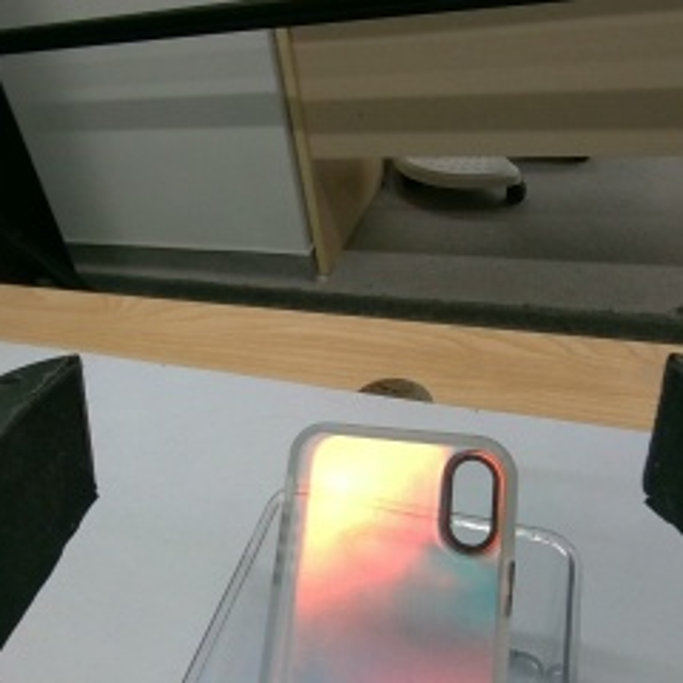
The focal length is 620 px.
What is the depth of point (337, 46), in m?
1.256
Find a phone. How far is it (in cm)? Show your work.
Location: (394, 562)
Edges: (276, 551), (514, 568)
Span in the image = √((514 − 276)² + (568 − 551)²) = 239 px
Real span ≈ 7.4 cm
Distance from the camera = focal length × real span ÷ span in the image = 620 × 7.4 ÷ 239 = 19.2 cm
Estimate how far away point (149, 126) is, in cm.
150.4
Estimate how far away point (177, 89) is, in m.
1.417
